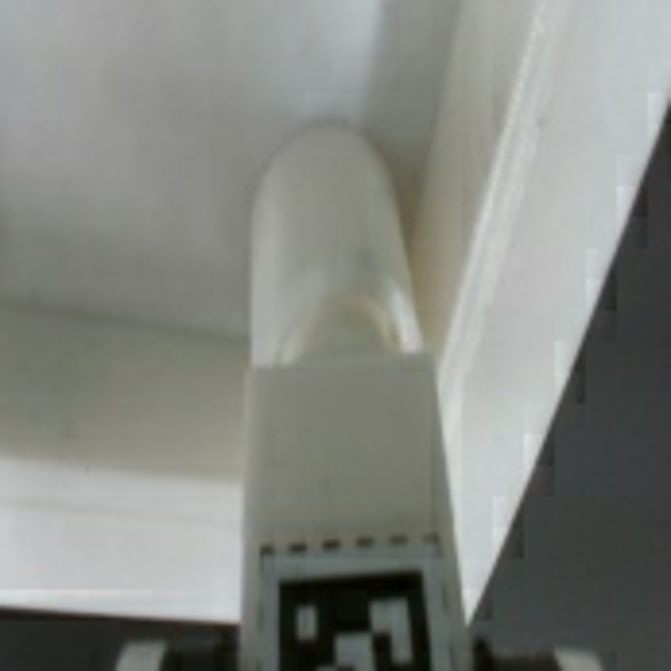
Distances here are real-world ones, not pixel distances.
The point at x=273, y=475 and the point at x=285, y=160 are 5 cm apart.
The camera depth at the point at x=285, y=160 is 12 cm.
In this image, the depth of the point at x=71, y=490 is roughly 12 cm.
The depth of the point at x=273, y=475 is 8 cm.
The point at x=269, y=409 has a depth from the camera of 8 cm.
The actual distance between the point at x=71, y=490 and the point at x=5, y=331 is close to 3 cm.
